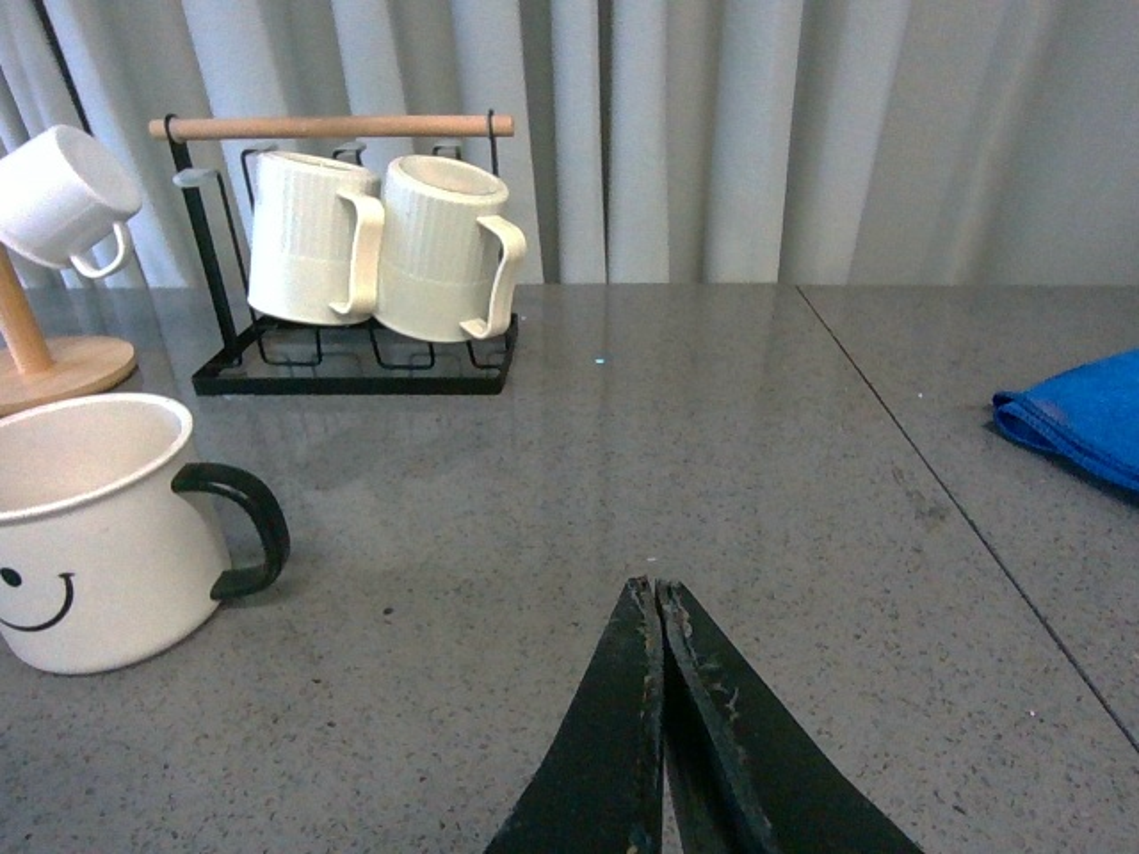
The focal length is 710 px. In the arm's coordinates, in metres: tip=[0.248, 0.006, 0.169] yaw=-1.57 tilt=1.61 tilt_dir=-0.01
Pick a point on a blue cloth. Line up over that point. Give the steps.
Blue cloth: at (1084, 415)
Going straight down, the gripper lands: below the image
Offset right in the image ~ 0.281 m
Offset up in the image ~ 0.281 m
Image right, in the arm's axes = (cos(yaw), sin(yaw)) = (cos(-1.57), sin(-1.57)) = (0.001, -1.000)
Image up, in the arm's axes = (-sin(yaw), cos(yaw)) = (1.000, 0.001)
Move = offset right * image right + offset up * image up = 0.281 * (0.001, -1.000) + 0.281 * (1.000, 0.001) = (0.281, -0.281) m
New position = tip + move = (0.248, 0.006) + (0.281, -0.281) = (0.529, -0.275) m
Distance to move = sqrt(0.281**2 + (-0.281)**2) = 0.397 m
Lined up before moving (within 0.02 m)? 0.397 >= 0.02, so no
